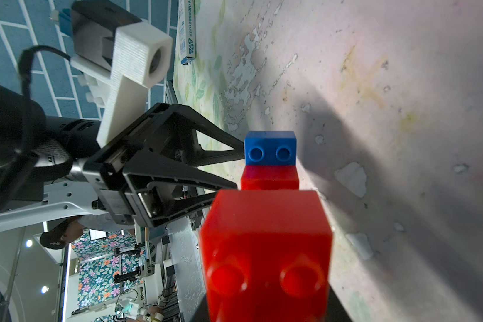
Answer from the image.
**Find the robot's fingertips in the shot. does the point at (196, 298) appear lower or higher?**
The point at (196, 298) is lower in the shot.

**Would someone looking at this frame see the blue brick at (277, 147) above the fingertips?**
Yes.

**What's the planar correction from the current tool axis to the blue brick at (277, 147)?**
To line the gripper up with the blue brick at (277, 147) in its own frame, it should move 8 mm right and 38 mm up.

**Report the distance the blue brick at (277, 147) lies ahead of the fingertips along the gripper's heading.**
In the gripper's forward direction, the gap from the tips to the blue brick at (277, 147) measures 40 mm.

